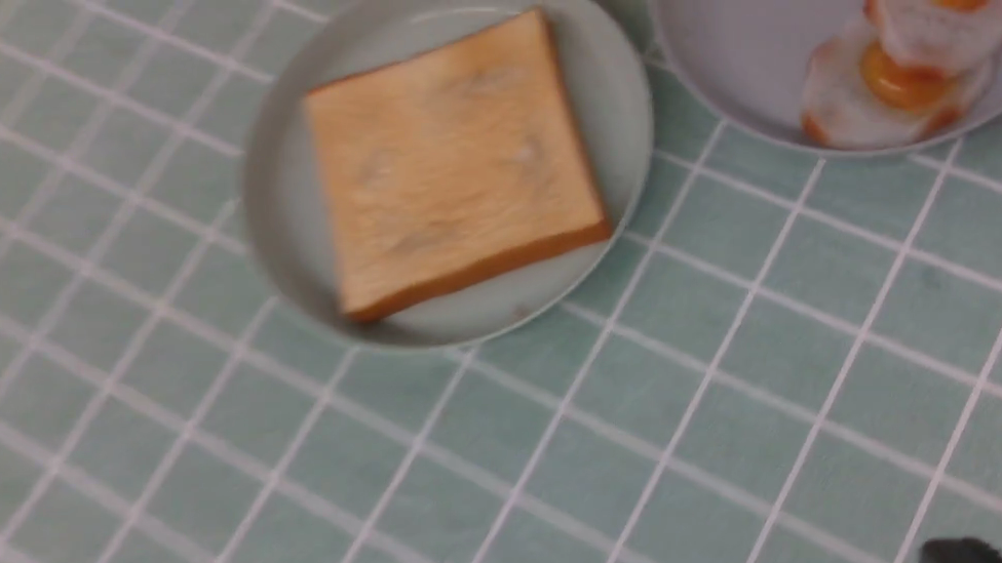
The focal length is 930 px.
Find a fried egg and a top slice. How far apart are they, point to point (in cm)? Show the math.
Fried egg: pixel (877, 106), depth ~ 40.4 cm
Top slice: pixel (452, 157), depth ~ 41.4 cm
Difference across the image ~ 18.7 cm
Depth difference = 41.4 - 40.4 = 1.0 cm
Distance = sqrt(difference across the image**2 + depth difference**2) = sqrt(18.7**2 + 1.0**2) = 18.7 cm
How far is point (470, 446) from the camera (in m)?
0.392
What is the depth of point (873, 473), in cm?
36.2
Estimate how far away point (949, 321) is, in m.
0.377
